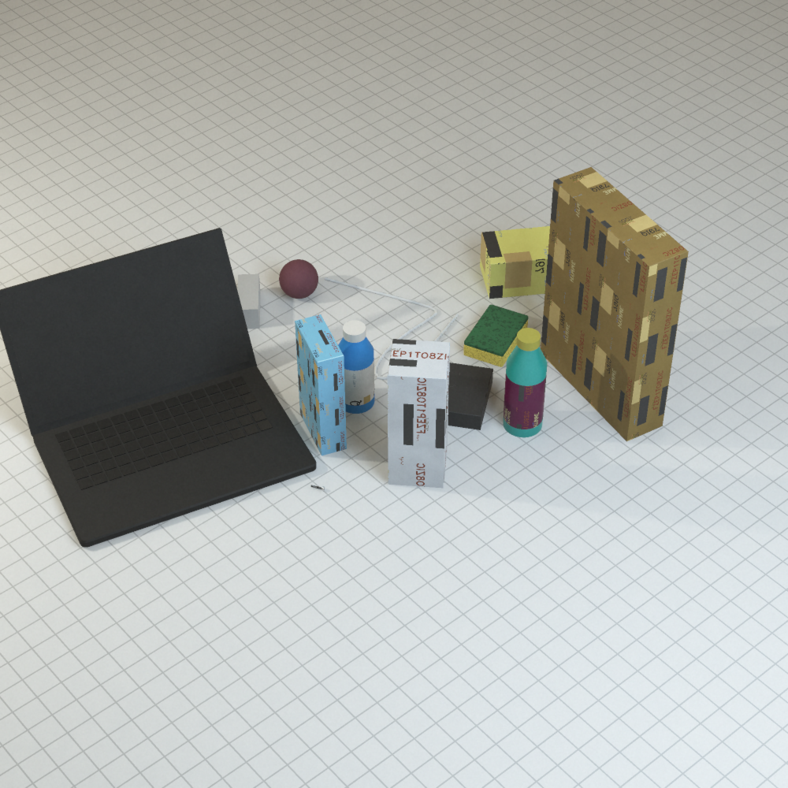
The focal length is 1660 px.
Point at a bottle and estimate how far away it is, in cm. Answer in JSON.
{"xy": [525, 386], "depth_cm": 213.4}
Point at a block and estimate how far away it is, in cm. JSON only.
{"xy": [250, 299], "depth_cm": 235.1}
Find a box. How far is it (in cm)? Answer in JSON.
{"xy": [611, 302], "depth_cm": 209.6}
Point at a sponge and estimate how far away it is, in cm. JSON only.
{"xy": [495, 335], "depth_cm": 230.7}
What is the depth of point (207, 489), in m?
2.112
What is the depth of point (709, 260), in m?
2.471
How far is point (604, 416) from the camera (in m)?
2.218
